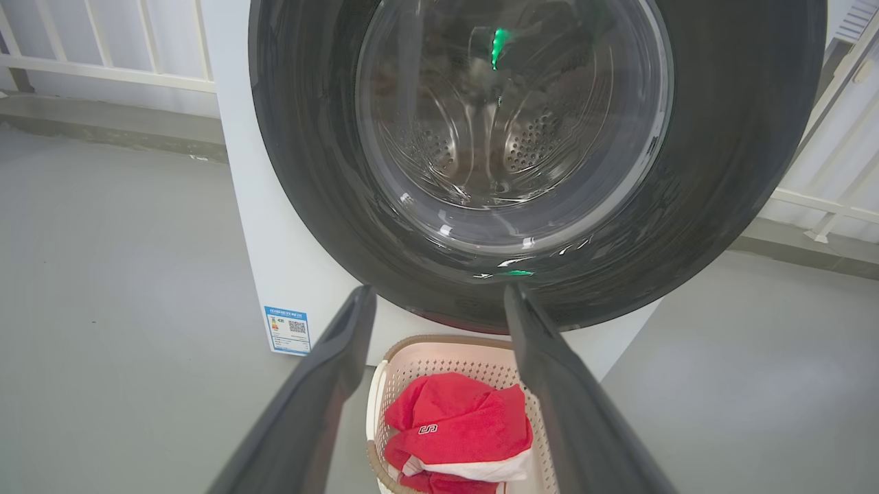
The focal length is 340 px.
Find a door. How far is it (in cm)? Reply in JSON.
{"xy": [309, 172], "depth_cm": 35.5}
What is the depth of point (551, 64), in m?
0.344
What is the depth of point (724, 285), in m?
1.009
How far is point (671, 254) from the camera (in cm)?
33.4
